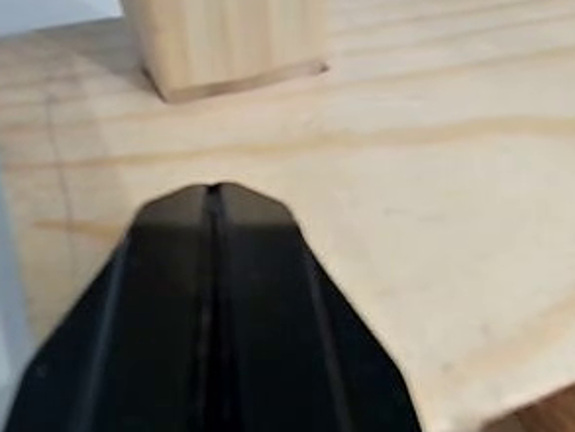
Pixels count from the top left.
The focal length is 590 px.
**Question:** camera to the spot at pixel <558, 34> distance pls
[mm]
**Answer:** 164 mm

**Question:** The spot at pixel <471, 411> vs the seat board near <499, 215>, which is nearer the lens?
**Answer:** The spot at pixel <471, 411>

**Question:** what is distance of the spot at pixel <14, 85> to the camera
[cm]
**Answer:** 12.6 cm

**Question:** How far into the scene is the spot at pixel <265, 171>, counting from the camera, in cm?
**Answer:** 11.4 cm

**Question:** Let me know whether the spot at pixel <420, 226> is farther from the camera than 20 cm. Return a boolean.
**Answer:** False

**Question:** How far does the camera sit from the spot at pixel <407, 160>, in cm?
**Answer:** 12.2 cm

